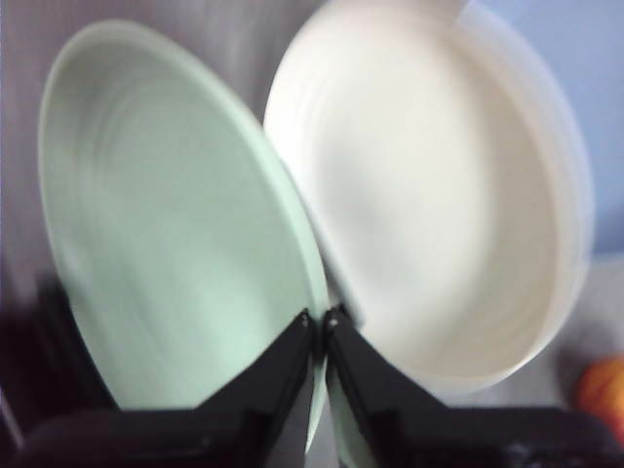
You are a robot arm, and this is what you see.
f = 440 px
Question: Distance from camera: which is greater, the spot at (312, 307) or the spot at (488, 96)?
Answer: spot at (488, 96)

Question: Distance from camera: which is greater, the spot at (576, 329) or the spot at (488, 295)?
Answer: spot at (576, 329)

Question: Distance from camera: which is greater, the spot at (390, 286) or the spot at (271, 287)?
Answer: spot at (390, 286)

Question: What's the depth of the spot at (510, 270) in this frame? In mm, please. A rough figure will do.
Answer: 208

